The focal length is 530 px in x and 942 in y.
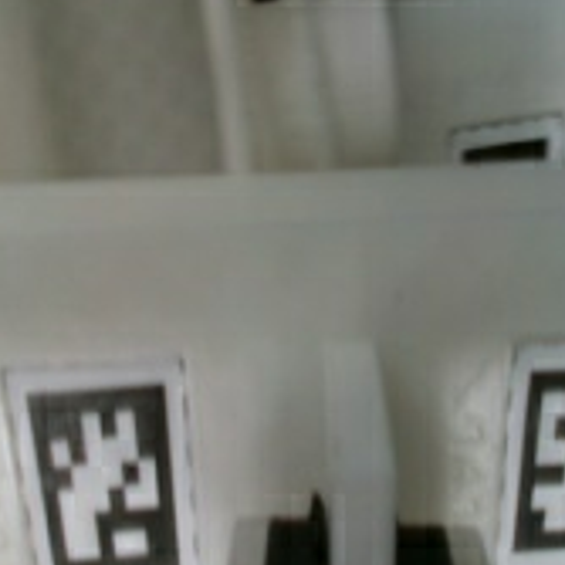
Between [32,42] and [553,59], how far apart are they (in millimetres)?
117

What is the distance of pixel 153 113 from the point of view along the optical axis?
0.424 feet

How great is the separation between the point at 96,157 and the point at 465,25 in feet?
0.286

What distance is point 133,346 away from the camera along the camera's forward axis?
2.92 inches

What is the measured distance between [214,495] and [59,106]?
77 millimetres

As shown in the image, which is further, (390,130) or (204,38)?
(204,38)

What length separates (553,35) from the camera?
114 mm

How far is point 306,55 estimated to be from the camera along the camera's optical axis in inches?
3.52

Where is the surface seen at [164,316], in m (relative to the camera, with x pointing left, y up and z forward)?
(0.016, -0.003, 0.073)

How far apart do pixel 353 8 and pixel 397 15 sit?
0.093ft

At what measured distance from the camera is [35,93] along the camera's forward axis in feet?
0.420

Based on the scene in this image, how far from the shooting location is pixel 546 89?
0.116 m

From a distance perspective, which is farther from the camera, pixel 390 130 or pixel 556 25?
pixel 556 25

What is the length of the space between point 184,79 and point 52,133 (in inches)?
1.25

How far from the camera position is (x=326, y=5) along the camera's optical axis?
3.59 inches

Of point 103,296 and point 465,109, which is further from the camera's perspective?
point 465,109

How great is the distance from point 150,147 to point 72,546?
0.063 m

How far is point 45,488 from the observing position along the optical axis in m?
0.079

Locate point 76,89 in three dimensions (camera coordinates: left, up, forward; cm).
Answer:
(4.8, 2.5, 12.8)

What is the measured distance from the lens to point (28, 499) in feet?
0.262

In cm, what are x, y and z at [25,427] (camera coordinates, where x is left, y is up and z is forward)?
(3.5, -1.1, 7.7)
